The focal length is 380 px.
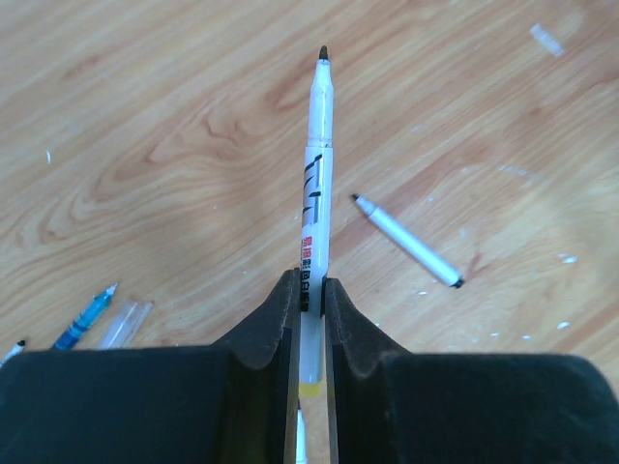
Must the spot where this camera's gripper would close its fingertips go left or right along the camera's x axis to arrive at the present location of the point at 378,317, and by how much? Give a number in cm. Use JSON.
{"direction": "right", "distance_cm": 4.0}

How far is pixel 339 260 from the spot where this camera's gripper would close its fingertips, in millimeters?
85

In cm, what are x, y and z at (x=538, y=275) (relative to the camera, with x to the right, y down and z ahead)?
(14.4, 2.6, 24.2)

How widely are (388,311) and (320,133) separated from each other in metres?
0.14

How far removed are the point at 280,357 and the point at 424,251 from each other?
0.17 m

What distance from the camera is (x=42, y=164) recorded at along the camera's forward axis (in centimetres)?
22.0

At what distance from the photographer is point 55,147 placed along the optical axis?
0.725 feet

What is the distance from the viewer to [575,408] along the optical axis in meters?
0.03

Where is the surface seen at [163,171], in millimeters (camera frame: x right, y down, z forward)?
(-91, -38, 226)

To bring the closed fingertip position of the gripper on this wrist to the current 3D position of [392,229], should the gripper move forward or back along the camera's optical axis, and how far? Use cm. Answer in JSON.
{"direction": "forward", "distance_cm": 7.9}

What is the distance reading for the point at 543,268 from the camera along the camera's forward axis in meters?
0.24

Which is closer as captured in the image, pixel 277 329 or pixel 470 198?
pixel 277 329

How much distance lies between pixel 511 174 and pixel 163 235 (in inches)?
8.70

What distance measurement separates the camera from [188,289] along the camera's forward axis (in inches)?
8.86

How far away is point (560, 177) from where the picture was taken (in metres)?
0.24

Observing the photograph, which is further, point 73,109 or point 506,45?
point 506,45

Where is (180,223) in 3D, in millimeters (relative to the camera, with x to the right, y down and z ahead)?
(-81, -7, 226)

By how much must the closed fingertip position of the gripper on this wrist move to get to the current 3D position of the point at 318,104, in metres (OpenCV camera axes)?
(0.002, -0.063, -0.020)

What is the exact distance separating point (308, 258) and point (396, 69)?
16.1 centimetres

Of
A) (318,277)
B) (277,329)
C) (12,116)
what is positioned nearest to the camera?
(277,329)

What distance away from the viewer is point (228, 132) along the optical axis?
9.02 inches

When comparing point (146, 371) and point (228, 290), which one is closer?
point (146, 371)

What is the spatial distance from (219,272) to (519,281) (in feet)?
0.62

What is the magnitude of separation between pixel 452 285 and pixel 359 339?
0.17 meters

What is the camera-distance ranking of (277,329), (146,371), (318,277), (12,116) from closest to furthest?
(146,371) < (277,329) < (318,277) < (12,116)

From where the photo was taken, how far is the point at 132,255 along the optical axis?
22.3 centimetres

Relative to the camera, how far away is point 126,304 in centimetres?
21.7
